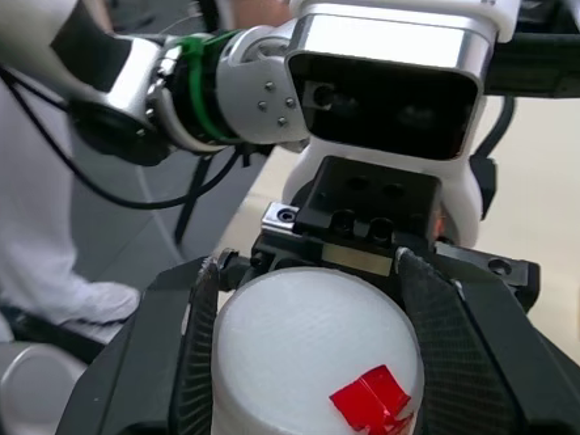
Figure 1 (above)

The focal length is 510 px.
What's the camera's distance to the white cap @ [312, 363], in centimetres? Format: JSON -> {"estimate_cm": 8.6}
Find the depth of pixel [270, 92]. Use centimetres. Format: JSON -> {"estimate_cm": 24.9}
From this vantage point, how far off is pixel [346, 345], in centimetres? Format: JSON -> {"estimate_cm": 8.9}
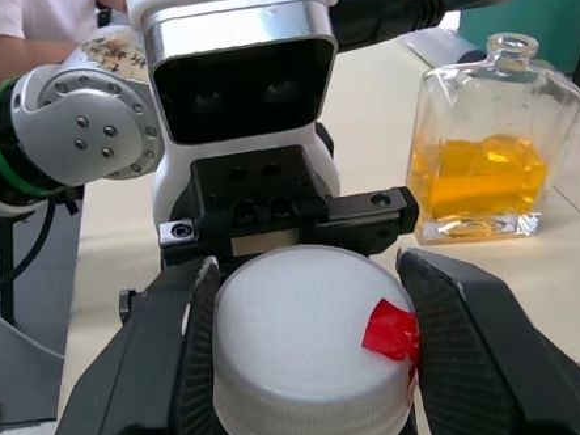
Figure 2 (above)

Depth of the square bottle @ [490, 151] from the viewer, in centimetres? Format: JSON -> {"estimate_cm": 34.6}
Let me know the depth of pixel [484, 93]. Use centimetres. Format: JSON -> {"estimate_cm": 33.1}
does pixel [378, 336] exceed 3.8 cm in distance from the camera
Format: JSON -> {"estimate": true}
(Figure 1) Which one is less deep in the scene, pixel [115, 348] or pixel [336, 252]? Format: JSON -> {"estimate": "pixel [115, 348]"}
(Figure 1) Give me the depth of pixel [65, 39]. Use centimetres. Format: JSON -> {"estimate_cm": 26.8}
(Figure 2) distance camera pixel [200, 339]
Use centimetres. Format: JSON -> {"estimate_cm": 7.9}
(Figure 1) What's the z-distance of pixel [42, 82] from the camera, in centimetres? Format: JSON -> {"estimate_cm": 28.4}
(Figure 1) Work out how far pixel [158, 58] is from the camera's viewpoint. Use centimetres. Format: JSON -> {"estimate_cm": 28.9}
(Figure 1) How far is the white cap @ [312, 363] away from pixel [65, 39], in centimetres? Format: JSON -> {"estimate_cm": 25.1}
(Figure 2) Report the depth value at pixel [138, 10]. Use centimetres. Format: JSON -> {"estimate_cm": 10.5}
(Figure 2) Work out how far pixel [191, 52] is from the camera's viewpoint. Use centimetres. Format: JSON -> {"estimate_cm": 10.1}
